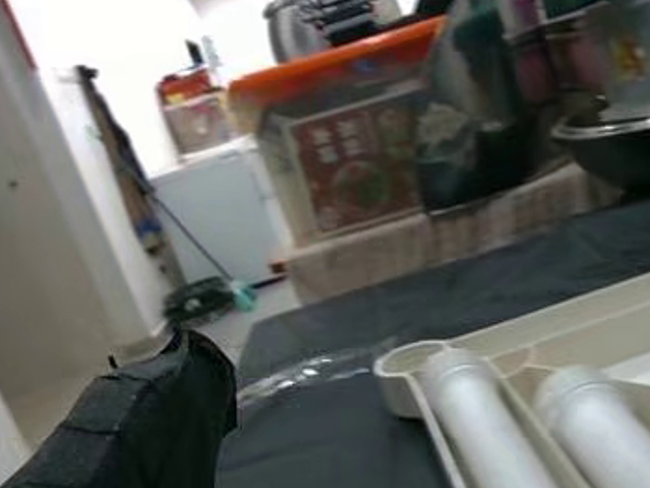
Can you tell how far the surface at (494, 34) is from the camera?
(A) 244 centimetres
(B) 118 centimetres
B
How far back from the lens is the surface at (451, 157)?
(A) 116 centimetres
(B) 227 centimetres
(C) 444 centimetres
(D) 868 centimetres
A
What's the as-the-crow-flies distance from the surface at (300, 460) to the surface at (325, 235)?
(A) 132 centimetres
(B) 72 centimetres
B
Looking at this photo, what's the depth of the surface at (488, 176)?
(A) 466 centimetres
(B) 117 centimetres
(C) 234 centimetres
(D) 928 centimetres
B
How much distance separates the camera from the surface at (289, 131)?
(A) 119 centimetres
(B) 242 centimetres
A
Measure how far the surface at (488, 176) and the surface at (615, 451) are from each other.
(A) 87 centimetres
(B) 18 centimetres
(C) 40 centimetres
A
Find the distance between the surface at (325, 235) and the camera.
(A) 122 centimetres
(B) 201 centimetres
A
How far away does the surface at (300, 460) sit from the point where this was shot?
(A) 34 centimetres
(B) 52 centimetres
B
